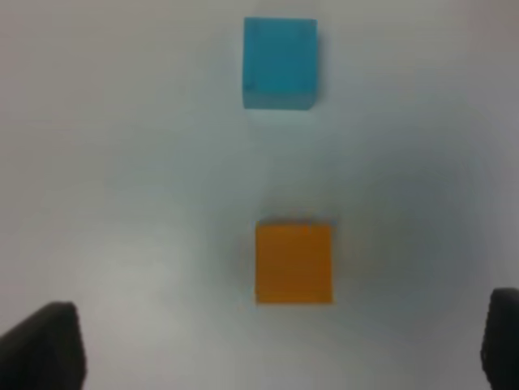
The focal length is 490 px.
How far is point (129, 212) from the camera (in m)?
0.285
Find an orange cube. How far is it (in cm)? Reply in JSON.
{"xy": [293, 262], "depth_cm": 25.1}
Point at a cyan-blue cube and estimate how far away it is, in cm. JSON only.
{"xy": [280, 62], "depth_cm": 25.6}
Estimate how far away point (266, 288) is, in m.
0.248
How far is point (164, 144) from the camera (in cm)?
29.0
